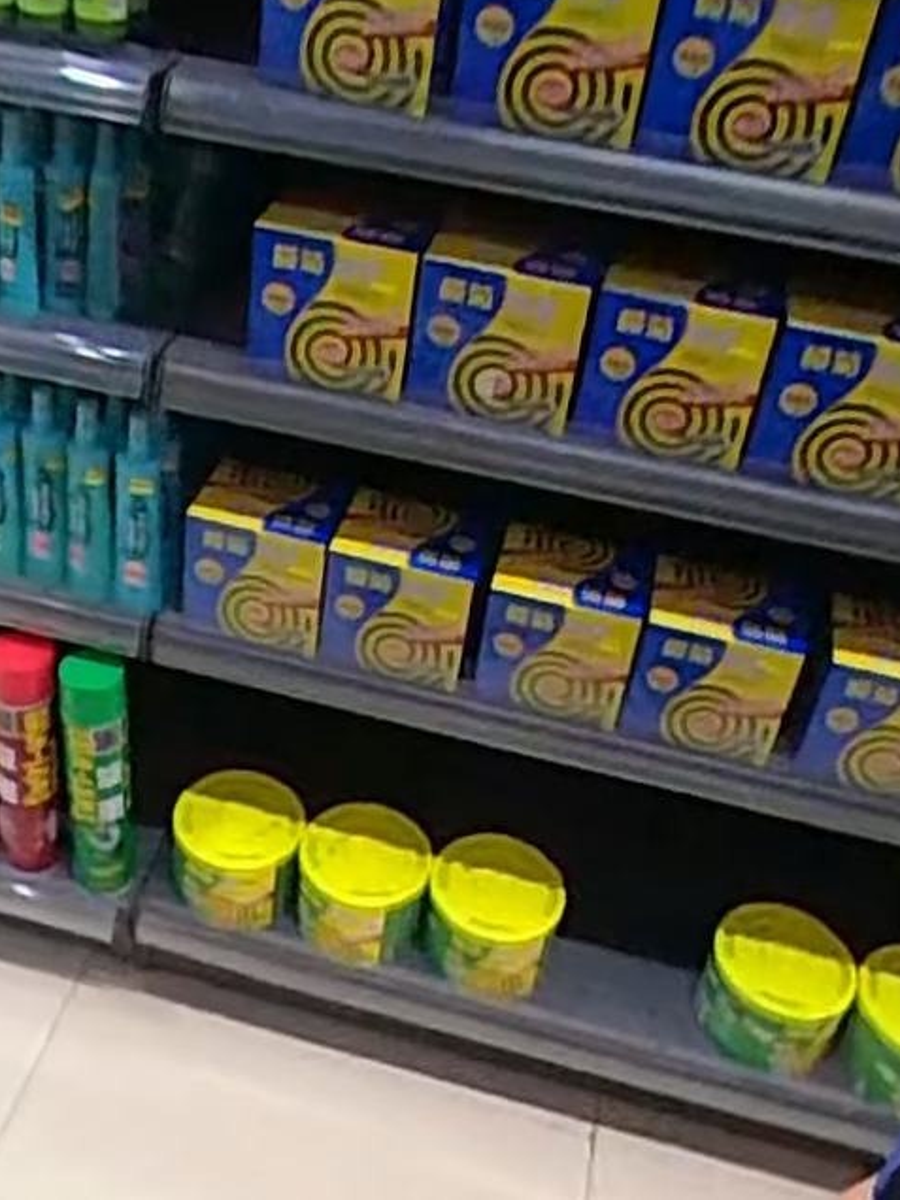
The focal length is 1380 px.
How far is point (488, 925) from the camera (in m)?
1.361
